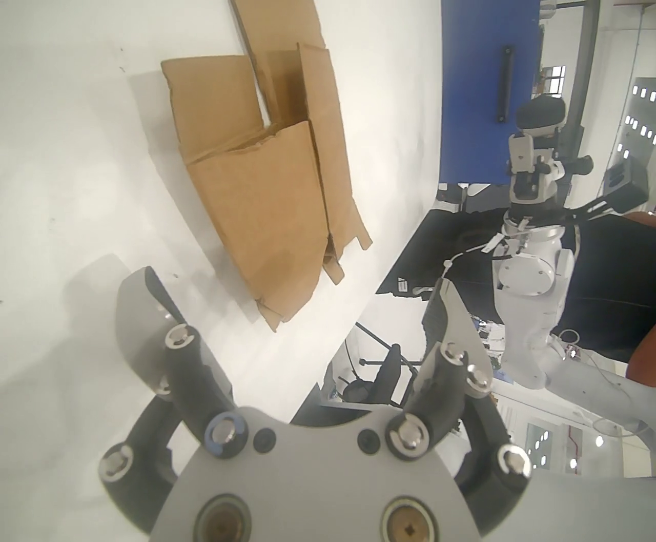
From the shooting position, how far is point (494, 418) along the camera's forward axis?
74 mm

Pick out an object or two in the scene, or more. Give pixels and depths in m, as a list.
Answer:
- flattened carton (261, 206): 0.138 m

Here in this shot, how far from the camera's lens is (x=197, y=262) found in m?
0.139

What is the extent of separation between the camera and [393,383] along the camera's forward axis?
1554 mm

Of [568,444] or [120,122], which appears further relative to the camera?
[568,444]

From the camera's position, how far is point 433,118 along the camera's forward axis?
1.432 feet

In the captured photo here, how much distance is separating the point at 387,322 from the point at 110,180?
2.561m

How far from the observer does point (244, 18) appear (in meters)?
0.128

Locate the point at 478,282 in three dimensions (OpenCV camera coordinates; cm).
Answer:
(44.8, 3.2, 67.6)

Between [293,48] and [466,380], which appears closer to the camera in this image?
[466,380]

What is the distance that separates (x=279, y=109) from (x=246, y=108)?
32 millimetres

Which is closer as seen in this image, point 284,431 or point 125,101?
point 284,431

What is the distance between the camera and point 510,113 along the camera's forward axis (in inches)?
18.15

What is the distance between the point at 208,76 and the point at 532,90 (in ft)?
2.053

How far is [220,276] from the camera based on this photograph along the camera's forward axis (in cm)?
15.2

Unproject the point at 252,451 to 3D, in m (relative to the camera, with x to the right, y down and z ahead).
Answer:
(-0.016, 0.042, 0.056)

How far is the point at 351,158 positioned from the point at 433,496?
253 millimetres

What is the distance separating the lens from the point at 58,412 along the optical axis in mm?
97
